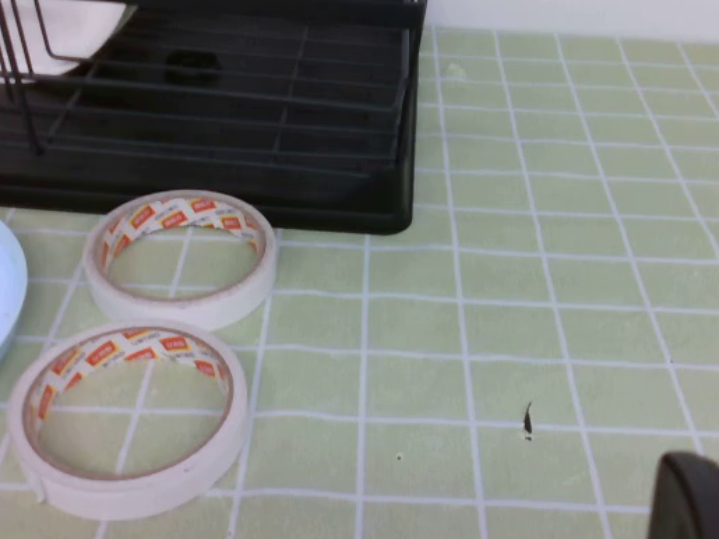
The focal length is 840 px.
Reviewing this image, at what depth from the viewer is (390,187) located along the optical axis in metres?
0.464

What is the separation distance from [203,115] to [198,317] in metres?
0.171

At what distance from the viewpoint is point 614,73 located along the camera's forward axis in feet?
2.086

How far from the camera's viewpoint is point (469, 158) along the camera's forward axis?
1.754ft

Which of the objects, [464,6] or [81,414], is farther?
[464,6]

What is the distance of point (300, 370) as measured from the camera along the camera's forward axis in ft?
1.271

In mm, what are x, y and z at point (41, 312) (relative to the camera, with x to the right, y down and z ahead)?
(-151, 20, 408)

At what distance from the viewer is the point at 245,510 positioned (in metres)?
0.330

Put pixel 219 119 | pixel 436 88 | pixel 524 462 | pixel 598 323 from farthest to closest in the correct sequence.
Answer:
pixel 436 88
pixel 219 119
pixel 598 323
pixel 524 462

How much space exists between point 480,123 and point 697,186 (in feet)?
0.469

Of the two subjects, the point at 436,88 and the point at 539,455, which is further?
the point at 436,88

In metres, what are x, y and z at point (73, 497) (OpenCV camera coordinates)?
(-0.107, 0.086, 0.322)

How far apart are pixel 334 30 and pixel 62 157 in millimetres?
237

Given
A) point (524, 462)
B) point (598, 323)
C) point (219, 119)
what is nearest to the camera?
point (524, 462)

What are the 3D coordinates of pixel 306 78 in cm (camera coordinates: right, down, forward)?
(-3.4, -12.3, 55.0)

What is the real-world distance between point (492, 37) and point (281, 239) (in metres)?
0.305

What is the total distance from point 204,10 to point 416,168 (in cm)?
17.8

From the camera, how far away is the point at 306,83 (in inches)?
21.87

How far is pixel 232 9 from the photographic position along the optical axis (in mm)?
387

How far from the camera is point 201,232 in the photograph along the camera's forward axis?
1.509ft

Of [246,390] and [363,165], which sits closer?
[246,390]

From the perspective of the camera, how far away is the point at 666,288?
45.0 centimetres

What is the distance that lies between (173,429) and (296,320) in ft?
0.276
